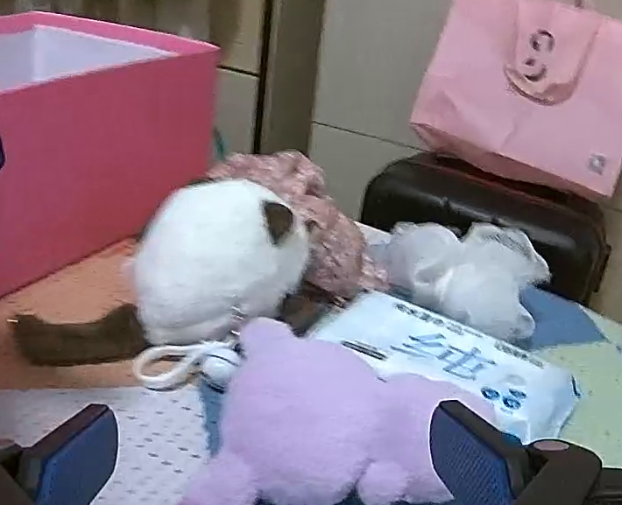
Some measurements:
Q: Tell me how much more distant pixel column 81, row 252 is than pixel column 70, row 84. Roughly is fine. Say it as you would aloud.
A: Two inches.
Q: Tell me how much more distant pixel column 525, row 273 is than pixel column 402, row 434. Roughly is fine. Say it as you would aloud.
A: Four inches.
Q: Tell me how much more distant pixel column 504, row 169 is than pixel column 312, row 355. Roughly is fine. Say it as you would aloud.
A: Twenty-six inches.
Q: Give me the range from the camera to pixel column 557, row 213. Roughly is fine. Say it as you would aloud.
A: Thirty-five inches.
